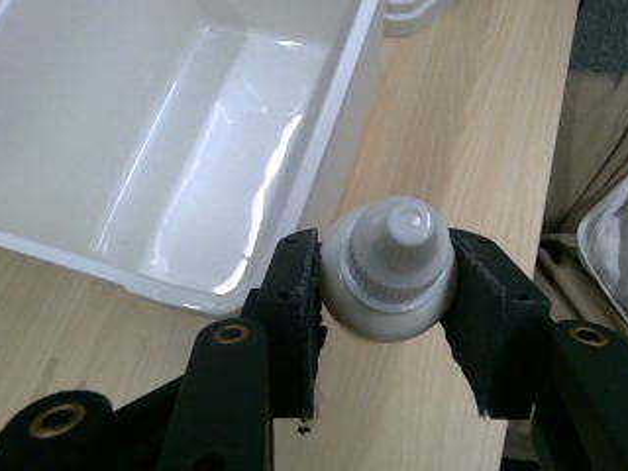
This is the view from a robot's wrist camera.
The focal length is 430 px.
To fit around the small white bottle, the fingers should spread 2.9 centimeters.
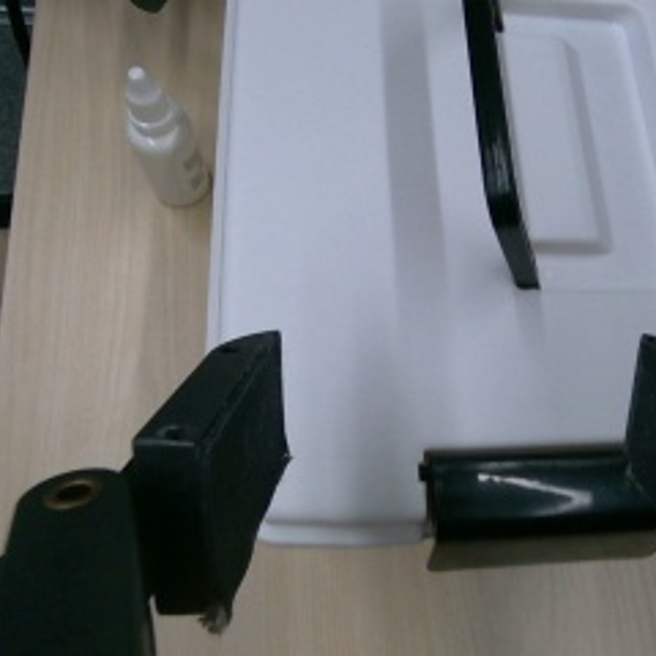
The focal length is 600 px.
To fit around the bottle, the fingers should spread 2.8 centimeters.
